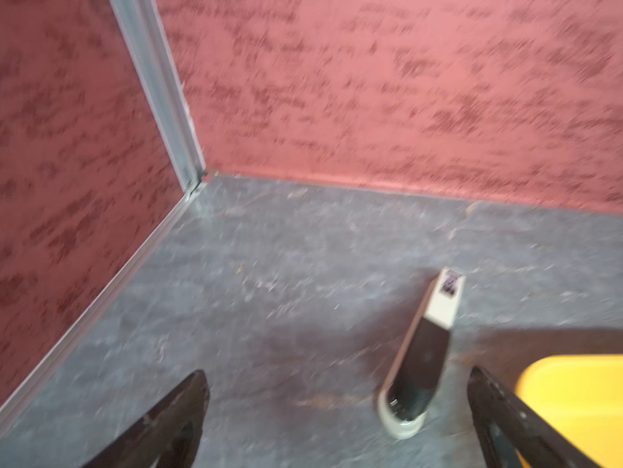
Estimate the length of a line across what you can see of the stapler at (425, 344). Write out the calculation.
Real span ≈ 15.1 cm
Opposite edges: (389, 435), (455, 272)
Span in the image = √((455 − 389)² + (435 − 272)²) = 176 px
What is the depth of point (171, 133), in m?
0.415
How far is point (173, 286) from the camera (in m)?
0.290
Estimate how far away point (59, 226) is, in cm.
28.0
